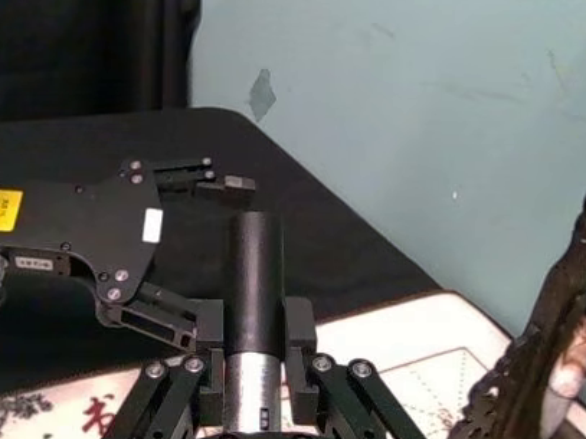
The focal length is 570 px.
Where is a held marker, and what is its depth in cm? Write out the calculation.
Pixel: (255, 269)
Edges: (225, 321), (282, 322)
Apparent size = √((282 - 225)² + (322 - 321)²) = 57 px
True size ≈ 1.6 cm
Distance from the camera = focal length · true size / apparent size = 570 · 1.6 / 57 = 16.0 cm
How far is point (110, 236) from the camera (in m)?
0.281
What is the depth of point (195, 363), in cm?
14.5
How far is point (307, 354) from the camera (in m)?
0.152
